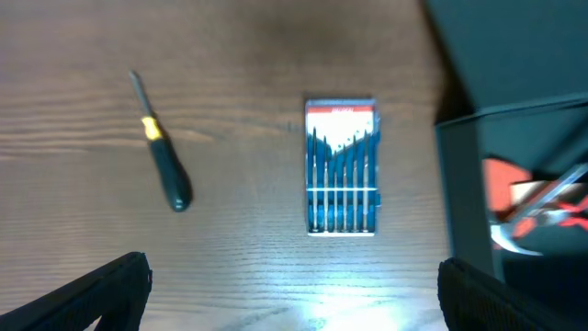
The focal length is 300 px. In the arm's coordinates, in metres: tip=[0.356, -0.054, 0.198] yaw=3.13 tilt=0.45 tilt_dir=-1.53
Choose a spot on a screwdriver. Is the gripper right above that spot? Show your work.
Screwdriver: pixel (172, 173)
Going straight down, the gripper lands at: (300, 197)
Error right in the image ≈ -0.126 m
Error up in the image ≈ 0.024 m
Image right, in the arm's axes = (cos(yaw), sin(yaw)) = (cos(3.13), sin(3.13)) = (-1.000, 0.012)
Image up, in the arm's axes = (-sin(yaw), cos(yaw)) = (-0.012, -1.000)
Move = error right × image right + error up × image up = -0.126 × (-1.000, 0.012) + 0.024 × (-0.012, -1.000) = (0.126, -0.026) m
New position = tip + move = (0.356, -0.054) + (0.126, -0.026) = (0.482, -0.080) m
Distance to move = √(0.126² + (-0.026)²) = 0.129 m
Lined up (within 0.02 m)? 0.129 ≥ 0.02, so no
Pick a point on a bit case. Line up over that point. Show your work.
Bit case: pixel (342, 122)
Going straight down, the gripper lands at: (300, 197)
Error right in the image ≈ 0.041 m
Error up in the image ≈ 0.075 m
Image right, in the arm's axes = (cos(yaw), sin(yaw)) = (cos(3.13), sin(3.13)) = (-1.000, 0.012)
Image up, in the arm's axes = (-sin(yaw), cos(yaw)) = (-0.012, -1.000)
Move = error right × image right + error up × image up = 0.041 × (-1.000, 0.012) + 0.075 × (-0.012, -1.000) = (-0.042, -0.075) m
New position = tip + move = (0.356, -0.054) + (-0.042, -0.075) = (0.314, -0.129) m
Distance to move = √((-0.042)² + (-0.075)²) = 0.086 m
Lined up before moving (within 0.02 m)? 0.086 ≥ 0.02, so no
